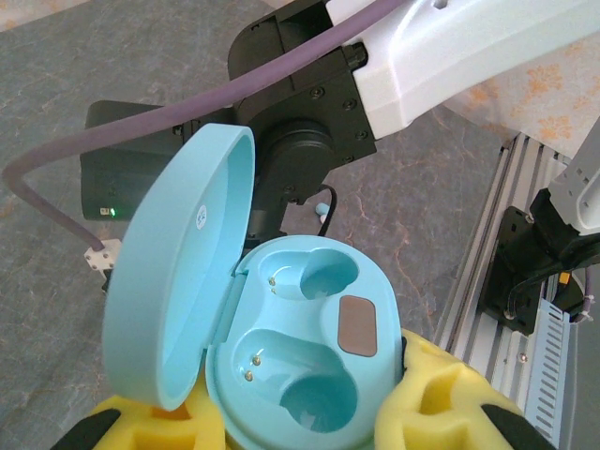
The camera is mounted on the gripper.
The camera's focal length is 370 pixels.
### What's the distance from my viewpoint to the point at (258, 344) (cm)?
7.8 centimeters

### Which lies at a shorter distance from the camera: the point at (142, 127) or the point at (248, 134)?
the point at (248, 134)

### For this photo, is the point at (109, 231) or the point at (277, 67) closer to the camera?
the point at (277, 67)

### what depth is the point at (296, 255) at
Give it in cm.
9.8 centimeters

